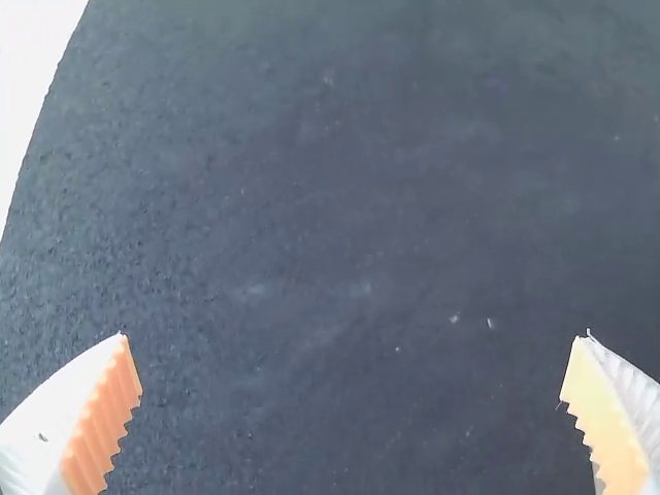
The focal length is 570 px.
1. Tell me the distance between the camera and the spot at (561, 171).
36 centimetres
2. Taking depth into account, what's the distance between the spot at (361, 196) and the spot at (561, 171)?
14 centimetres
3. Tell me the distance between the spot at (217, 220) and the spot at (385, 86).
15 centimetres
